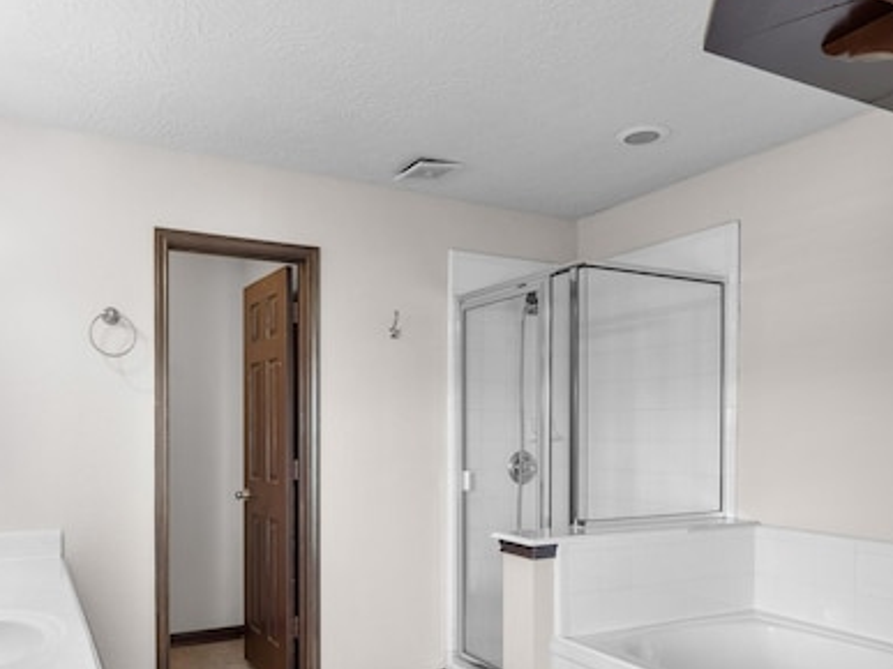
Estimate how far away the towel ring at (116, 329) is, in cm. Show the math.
Opposite edges: (93, 317), (131, 352)
Actual size ~ 20.5 cm
Size in the image = sqrt((131 - 93)**2 + (352 - 317)**2) = 52 px
Focal length ~ 750 px
Depth = focal length * actual size / size in the image = 750 * 20.5 / 52 = 295.7 cm
